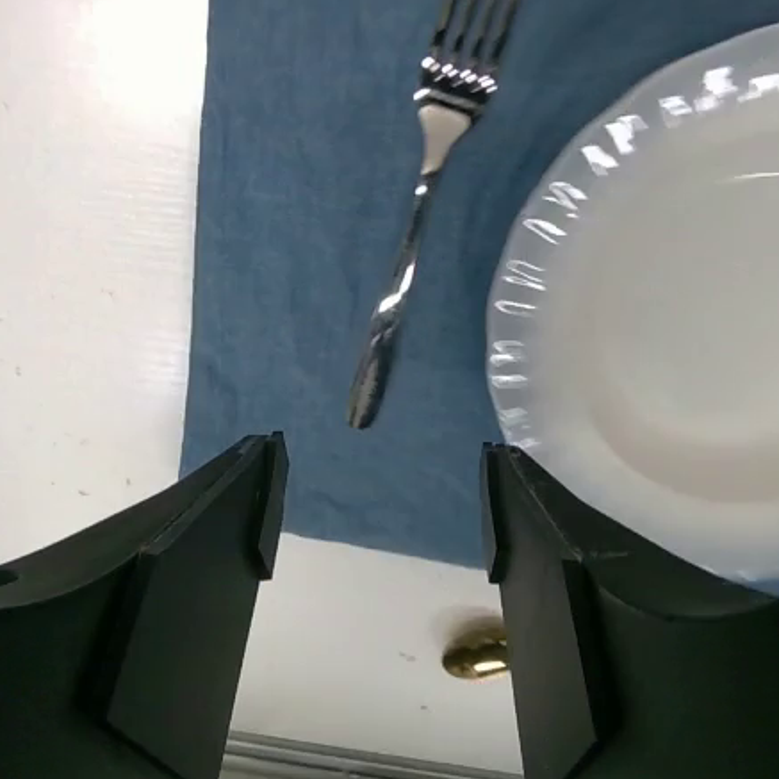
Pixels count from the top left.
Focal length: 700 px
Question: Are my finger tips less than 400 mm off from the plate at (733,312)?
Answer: Yes

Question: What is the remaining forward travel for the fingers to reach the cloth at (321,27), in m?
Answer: Around 0.164 m

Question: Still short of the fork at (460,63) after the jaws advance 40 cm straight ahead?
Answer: No

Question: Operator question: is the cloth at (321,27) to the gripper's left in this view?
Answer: Yes

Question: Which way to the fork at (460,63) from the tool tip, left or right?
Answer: Right

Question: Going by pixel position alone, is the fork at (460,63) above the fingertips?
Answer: Yes

